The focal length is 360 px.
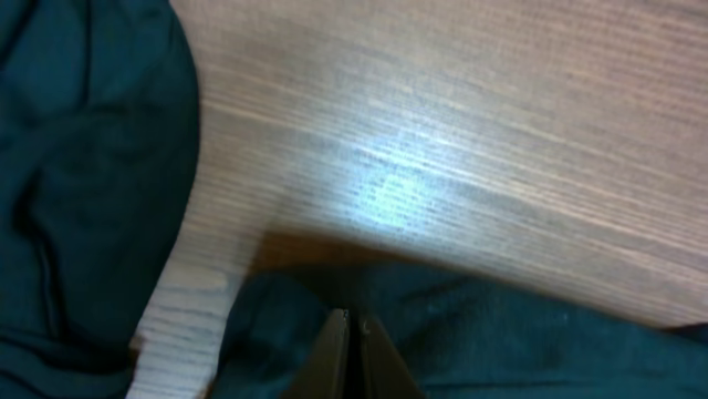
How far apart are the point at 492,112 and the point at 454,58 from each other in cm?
4.0

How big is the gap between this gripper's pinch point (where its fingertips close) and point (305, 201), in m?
0.120

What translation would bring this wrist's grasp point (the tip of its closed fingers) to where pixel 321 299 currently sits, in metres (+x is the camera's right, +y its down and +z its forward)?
(-0.019, 0.025, 0.119)

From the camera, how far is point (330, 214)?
0.690 ft

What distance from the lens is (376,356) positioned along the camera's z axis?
0.068m

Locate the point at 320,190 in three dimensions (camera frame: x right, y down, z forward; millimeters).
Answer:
(-20, -6, 208)

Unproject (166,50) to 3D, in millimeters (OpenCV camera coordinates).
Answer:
(-93, -74, 176)

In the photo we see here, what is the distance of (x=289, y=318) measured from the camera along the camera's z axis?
0.211 metres

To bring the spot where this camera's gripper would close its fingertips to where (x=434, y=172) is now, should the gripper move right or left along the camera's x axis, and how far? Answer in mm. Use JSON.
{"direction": "right", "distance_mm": 49}

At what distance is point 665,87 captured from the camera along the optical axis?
23.6cm

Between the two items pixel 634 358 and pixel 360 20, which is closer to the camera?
pixel 360 20

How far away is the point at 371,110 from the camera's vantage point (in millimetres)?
209

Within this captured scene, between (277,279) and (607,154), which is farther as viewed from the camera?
(607,154)

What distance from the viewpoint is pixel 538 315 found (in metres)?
0.240

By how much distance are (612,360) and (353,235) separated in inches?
8.22

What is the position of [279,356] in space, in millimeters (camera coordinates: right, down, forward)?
(-45, 92, 211)

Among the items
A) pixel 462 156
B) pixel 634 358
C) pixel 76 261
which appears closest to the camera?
pixel 76 261

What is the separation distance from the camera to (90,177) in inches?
6.80

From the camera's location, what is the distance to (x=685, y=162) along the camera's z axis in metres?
0.243

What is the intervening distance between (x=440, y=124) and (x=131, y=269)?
0.625ft

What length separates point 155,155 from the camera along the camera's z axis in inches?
7.19

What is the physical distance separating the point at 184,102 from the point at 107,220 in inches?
2.78

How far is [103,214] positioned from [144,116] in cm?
5.3

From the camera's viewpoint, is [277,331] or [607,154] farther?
[607,154]

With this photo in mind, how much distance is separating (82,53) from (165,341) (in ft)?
0.506

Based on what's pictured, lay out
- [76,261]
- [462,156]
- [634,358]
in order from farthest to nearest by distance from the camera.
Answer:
1. [634,358]
2. [462,156]
3. [76,261]

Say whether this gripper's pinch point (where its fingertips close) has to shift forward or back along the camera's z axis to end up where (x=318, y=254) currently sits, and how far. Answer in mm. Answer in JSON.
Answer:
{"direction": "forward", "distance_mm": 116}
